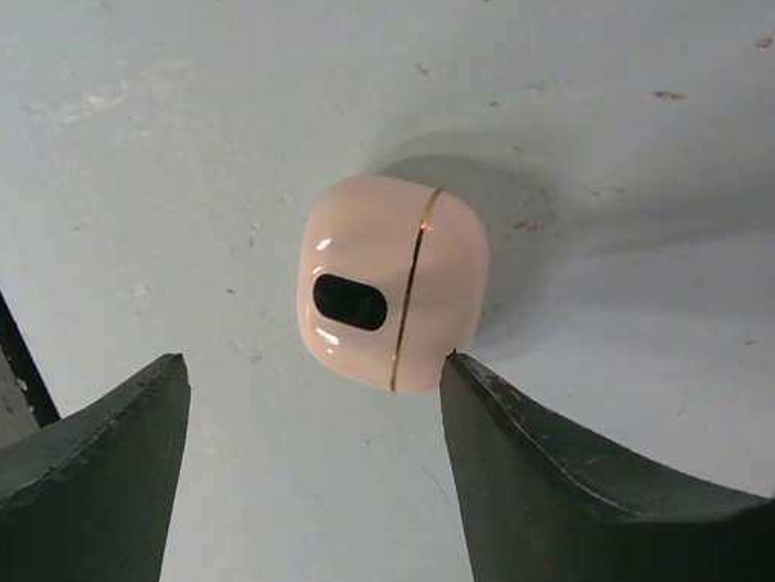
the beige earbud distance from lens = 0.148 metres
